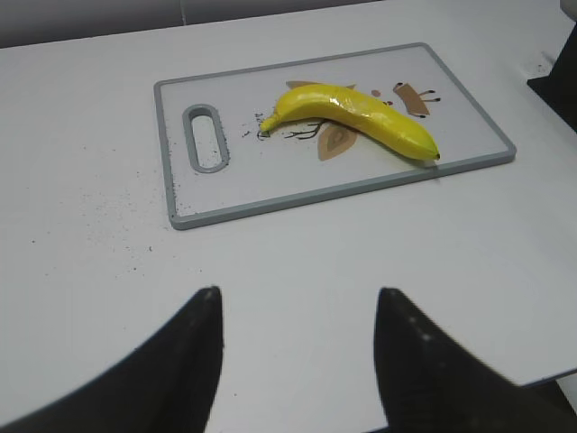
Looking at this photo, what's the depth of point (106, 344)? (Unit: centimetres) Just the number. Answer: 35.1
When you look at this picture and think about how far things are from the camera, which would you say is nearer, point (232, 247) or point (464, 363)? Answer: point (464, 363)
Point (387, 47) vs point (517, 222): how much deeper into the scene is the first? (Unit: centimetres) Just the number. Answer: 18.7
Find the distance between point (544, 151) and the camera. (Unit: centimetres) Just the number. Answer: 46.6
